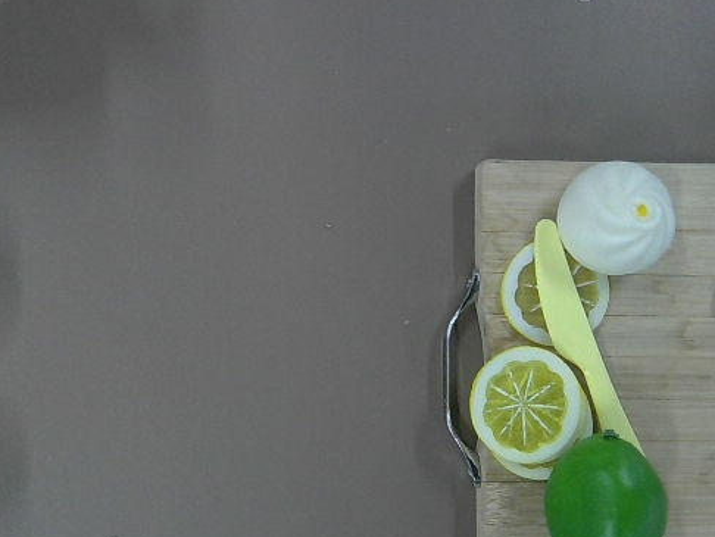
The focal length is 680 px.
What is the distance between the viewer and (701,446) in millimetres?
386

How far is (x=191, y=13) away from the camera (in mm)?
391

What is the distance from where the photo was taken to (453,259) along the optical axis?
1.295 ft

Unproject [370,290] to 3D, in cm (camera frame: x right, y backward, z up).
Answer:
(0.7, -38.9, -1.2)

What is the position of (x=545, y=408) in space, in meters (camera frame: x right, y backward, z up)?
(0.097, -0.362, -0.072)

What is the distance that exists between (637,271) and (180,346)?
0.817 feet

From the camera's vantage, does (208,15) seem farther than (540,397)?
Yes

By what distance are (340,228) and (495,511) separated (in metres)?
0.173

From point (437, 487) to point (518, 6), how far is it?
0.924 feet

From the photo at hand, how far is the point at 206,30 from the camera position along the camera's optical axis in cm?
39.1

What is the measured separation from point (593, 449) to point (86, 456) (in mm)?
265

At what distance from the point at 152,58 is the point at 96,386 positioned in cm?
18.9

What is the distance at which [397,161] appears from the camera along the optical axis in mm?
396

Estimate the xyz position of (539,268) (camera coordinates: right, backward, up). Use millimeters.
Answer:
(98, -375, 0)

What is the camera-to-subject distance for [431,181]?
397 mm

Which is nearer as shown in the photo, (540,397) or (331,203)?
(540,397)

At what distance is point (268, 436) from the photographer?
0.379 meters

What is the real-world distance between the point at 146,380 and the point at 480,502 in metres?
0.194

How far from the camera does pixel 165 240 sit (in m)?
0.381

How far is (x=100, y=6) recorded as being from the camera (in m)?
0.387
